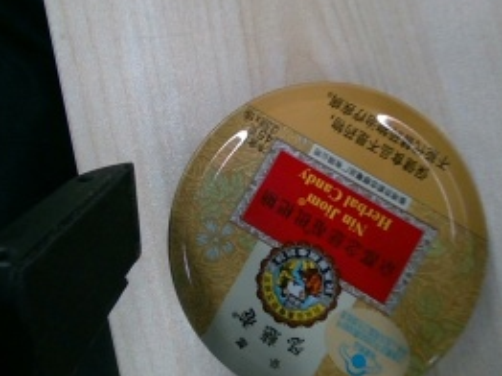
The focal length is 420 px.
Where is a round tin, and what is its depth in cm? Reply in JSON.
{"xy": [328, 223], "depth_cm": 9.1}
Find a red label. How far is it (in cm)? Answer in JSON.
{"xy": [307, 208], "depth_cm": 9.1}
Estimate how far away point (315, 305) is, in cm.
9.0
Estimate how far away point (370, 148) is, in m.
0.09
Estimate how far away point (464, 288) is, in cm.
8.9
